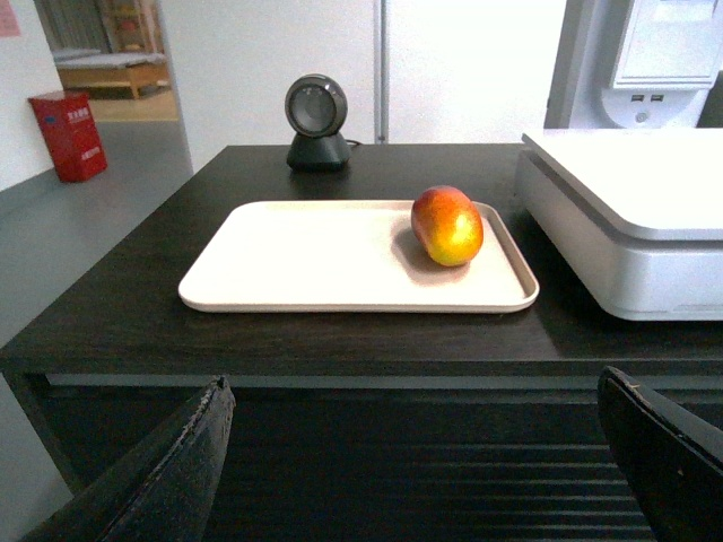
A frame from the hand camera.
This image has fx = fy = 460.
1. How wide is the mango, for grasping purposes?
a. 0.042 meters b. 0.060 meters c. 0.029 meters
b
